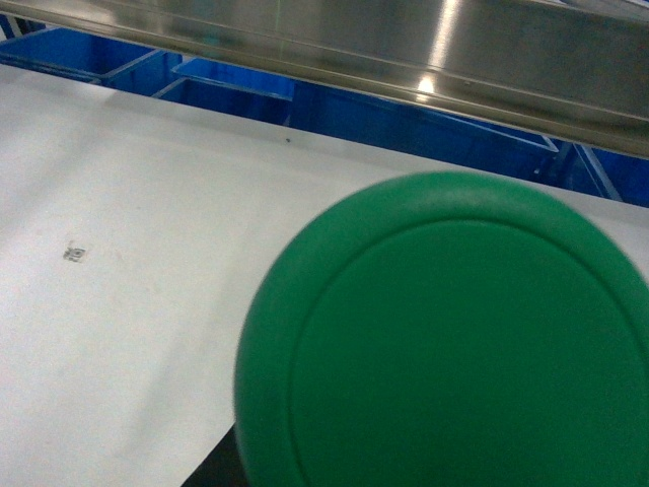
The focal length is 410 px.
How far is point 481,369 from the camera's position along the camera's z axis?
0.211 feet

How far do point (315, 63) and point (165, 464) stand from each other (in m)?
0.341

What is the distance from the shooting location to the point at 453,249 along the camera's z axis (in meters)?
0.064

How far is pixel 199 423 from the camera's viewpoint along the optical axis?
248 millimetres

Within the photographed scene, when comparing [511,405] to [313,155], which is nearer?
[511,405]

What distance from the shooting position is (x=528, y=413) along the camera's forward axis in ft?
0.208

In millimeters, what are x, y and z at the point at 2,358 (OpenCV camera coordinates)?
(-210, 69, 256)

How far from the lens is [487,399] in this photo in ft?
0.209

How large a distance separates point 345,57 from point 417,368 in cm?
36.2

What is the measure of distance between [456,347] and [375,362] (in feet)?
0.043

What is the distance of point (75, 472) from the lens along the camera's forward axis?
221 millimetres

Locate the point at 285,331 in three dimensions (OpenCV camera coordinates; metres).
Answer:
(-0.007, 0.013, 0.064)

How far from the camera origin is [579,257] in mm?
64

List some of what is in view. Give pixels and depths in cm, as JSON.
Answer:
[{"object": "green button", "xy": [456, 335], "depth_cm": 6.4}]

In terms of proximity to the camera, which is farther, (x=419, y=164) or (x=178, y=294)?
(x=419, y=164)

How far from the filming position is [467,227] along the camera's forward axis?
64 mm

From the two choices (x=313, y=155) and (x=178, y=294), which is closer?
(x=178, y=294)

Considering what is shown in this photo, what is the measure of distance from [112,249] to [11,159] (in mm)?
160
